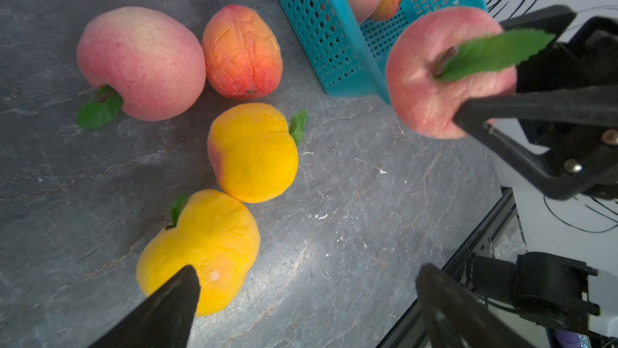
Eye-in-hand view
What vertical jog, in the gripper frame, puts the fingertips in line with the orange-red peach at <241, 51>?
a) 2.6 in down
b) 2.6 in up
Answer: b)
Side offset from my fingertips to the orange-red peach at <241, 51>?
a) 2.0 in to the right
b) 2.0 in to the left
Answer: b)
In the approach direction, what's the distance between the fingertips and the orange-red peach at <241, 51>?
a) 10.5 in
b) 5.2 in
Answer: b)
